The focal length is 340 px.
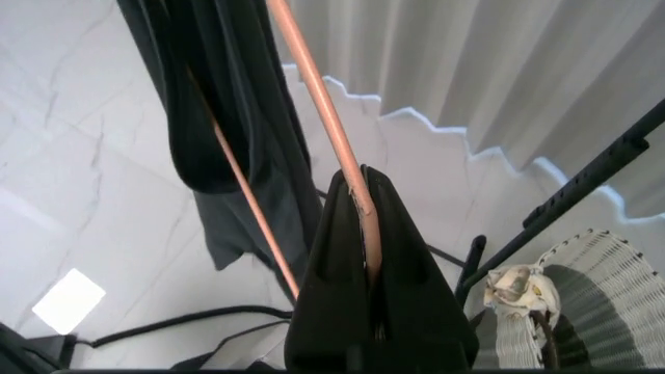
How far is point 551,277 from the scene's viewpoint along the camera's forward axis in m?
0.849

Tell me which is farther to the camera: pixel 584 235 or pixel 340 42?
pixel 340 42

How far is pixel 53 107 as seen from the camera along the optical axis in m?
1.441

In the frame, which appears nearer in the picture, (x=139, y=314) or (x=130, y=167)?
(x=139, y=314)

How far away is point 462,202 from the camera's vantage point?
1.233m

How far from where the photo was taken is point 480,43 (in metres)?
1.059

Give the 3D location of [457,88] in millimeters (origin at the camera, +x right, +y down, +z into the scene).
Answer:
(465, -360, 1219)

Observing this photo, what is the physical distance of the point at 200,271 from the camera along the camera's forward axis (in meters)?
1.104

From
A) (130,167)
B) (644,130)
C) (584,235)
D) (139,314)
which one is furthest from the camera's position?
(130,167)

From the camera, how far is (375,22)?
3.970 ft

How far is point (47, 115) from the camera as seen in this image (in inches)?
55.80

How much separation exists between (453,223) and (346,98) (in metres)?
0.708

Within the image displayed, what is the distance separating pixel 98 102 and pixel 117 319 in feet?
3.164

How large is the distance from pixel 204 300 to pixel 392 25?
3.667 feet

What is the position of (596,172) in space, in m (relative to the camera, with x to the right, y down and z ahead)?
(0.417, -0.023, 0.519)

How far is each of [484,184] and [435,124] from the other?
0.312 metres

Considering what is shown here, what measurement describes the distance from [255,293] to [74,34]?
1.646 metres

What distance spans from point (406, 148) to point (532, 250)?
1.888 ft

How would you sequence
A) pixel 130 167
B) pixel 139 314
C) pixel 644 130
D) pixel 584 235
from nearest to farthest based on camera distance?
pixel 644 130 → pixel 584 235 → pixel 139 314 → pixel 130 167

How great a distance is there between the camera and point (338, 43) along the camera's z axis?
1374 millimetres

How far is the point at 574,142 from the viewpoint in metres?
1.125

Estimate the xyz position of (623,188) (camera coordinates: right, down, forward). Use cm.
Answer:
(102.6, 0.2, 116.0)

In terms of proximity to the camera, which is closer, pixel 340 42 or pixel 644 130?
pixel 644 130
